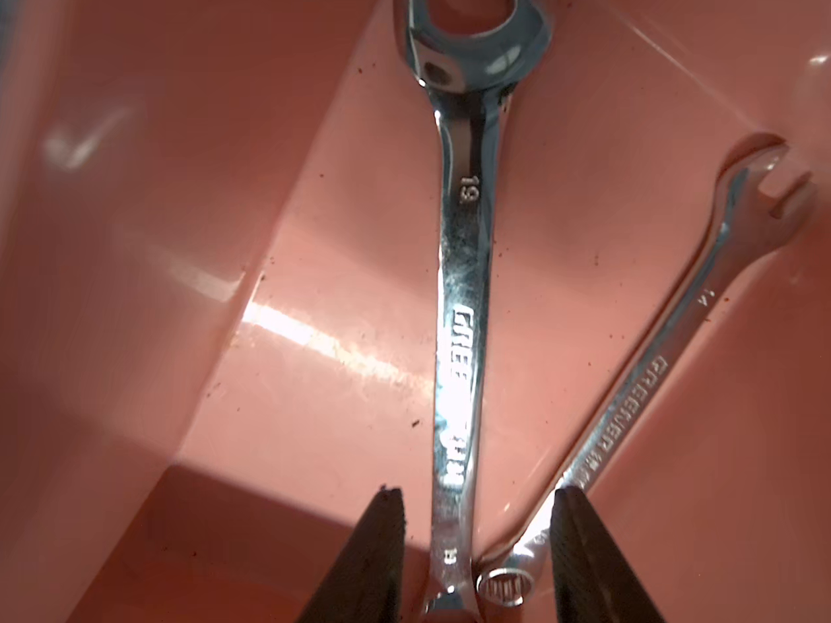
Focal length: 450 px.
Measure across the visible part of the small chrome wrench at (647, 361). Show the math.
Actual size ≈ 16.6 cm
Edge pixels: (482, 598), (764, 195)
Size in pixels = √((764 − 482)² + (598 − 195)²) = 492 px
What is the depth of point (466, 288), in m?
0.128
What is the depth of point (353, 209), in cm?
12.1
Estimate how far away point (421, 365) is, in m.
0.140
